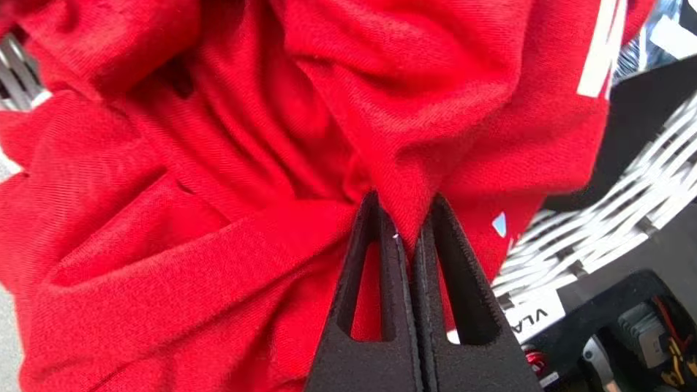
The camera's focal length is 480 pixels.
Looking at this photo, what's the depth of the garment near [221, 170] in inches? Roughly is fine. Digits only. 5
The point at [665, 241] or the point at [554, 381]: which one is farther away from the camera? point at [554, 381]
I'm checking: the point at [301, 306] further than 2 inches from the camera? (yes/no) yes
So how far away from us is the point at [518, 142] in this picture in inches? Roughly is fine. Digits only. 5
